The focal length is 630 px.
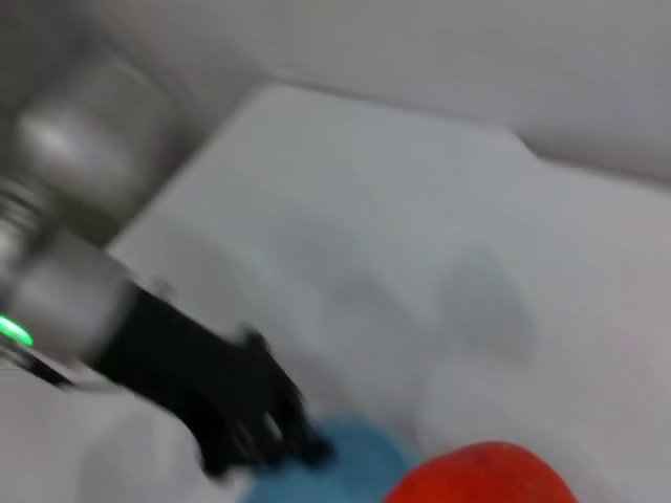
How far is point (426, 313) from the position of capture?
462 mm

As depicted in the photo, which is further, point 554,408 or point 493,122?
point 493,122

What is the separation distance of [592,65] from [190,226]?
0.424 m

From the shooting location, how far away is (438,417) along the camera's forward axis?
1.343ft

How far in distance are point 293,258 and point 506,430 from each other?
25.7 cm

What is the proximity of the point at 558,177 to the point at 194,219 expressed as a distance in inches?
15.04

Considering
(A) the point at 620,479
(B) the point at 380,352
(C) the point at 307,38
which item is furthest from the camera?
(C) the point at 307,38

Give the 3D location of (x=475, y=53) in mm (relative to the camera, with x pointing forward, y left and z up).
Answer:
(510, -106, 159)

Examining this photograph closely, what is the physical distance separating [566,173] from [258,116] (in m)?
0.396

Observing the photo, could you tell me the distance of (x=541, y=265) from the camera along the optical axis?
0.440m

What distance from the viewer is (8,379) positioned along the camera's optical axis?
2.196ft

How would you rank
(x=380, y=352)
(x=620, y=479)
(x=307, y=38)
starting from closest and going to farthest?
(x=620, y=479) → (x=380, y=352) → (x=307, y=38)

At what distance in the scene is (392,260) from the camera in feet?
1.671

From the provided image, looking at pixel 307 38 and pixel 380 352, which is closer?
pixel 380 352

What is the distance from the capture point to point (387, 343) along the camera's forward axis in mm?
463

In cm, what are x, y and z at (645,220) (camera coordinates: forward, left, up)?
(42.2, -19.9, 2.1)

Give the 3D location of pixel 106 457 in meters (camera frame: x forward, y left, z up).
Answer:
(0.534, 0.197, -0.171)

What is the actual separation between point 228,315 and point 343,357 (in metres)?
0.138

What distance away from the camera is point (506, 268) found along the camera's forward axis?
45.2cm

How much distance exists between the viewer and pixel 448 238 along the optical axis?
49.6cm

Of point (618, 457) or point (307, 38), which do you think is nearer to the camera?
point (618, 457)

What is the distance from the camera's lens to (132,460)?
0.518 metres

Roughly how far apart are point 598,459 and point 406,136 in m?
0.341
